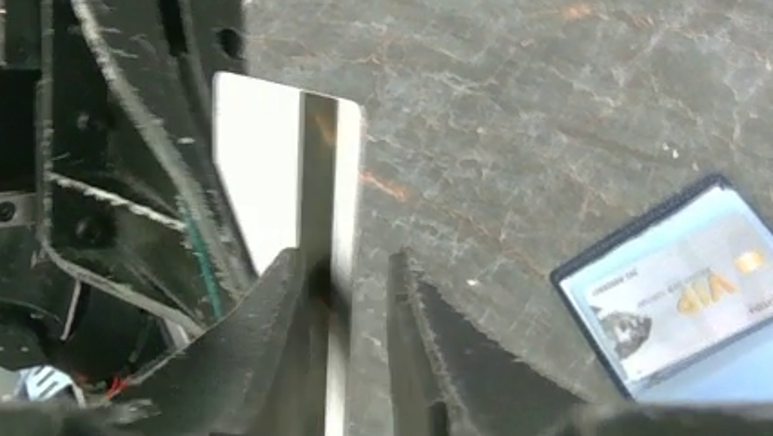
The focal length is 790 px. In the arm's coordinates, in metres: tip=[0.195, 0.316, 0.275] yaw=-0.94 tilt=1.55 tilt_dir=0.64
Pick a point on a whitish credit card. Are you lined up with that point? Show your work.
Whitish credit card: pixel (708, 287)
Spot straight below the gripper: (347, 261)
Gap right in the image: about 0.059 m
Gap up in the image: about 0.105 m, ignoring height (the point only appears below the landing spot because of the viewpoint)
Image right, in the arm's axes = (cos(yaw), sin(yaw)) = (cos(-0.94), sin(-0.94)) = (0.590, -0.808)
Image up, in the arm's axes = (-sin(yaw), cos(yaw)) = (0.808, 0.590)
Move = gap right * image right + gap up * image up = 0.059 * (0.590, -0.808) + 0.105 * (0.808, 0.590) = (0.120, 0.014) m
Goal = tip + move = (0.195, 0.316) + (0.120, 0.014) = (0.315, 0.330) m
Length of the move = sqrt(0.120^2 + 0.014^2) = 0.121 m
Lined up (within 0.02 m)? 0.121 >= 0.02, so no
